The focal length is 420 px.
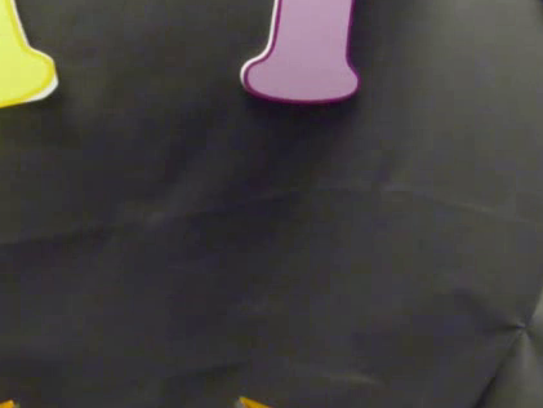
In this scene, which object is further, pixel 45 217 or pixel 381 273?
pixel 381 273

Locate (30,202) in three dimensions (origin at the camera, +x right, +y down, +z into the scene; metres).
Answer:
(-0.252, -0.007, 0.387)

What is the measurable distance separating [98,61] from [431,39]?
13.68 inches

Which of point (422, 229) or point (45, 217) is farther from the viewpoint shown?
point (422, 229)

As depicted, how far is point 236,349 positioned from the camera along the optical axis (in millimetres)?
549

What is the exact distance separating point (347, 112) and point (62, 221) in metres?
0.335

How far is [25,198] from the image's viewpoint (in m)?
0.383

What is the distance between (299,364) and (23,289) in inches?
16.14

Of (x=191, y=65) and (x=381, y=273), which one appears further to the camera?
(x=381, y=273)

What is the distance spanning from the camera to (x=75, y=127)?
0.366 metres

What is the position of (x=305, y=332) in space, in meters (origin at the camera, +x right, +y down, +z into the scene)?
(0.054, 0.197, 0.550)

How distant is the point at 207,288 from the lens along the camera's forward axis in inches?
19.39

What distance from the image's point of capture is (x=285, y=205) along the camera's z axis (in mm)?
466

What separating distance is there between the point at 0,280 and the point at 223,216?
29.1 cm

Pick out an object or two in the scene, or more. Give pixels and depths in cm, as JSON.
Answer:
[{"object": "black cloth wall", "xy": [137, 269], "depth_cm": 45.9}]

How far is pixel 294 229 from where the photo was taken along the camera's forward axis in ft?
1.579

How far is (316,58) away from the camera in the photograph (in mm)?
390

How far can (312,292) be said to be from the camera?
1.711 feet
